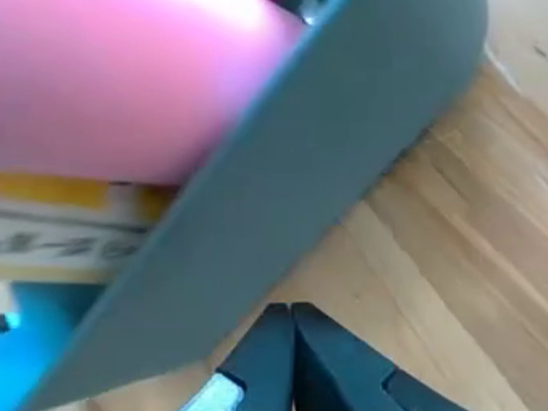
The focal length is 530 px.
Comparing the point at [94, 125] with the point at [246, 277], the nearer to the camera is the point at [94, 125].
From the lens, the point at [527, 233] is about 142 mm away.
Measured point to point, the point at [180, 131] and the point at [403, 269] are 87 mm apart.
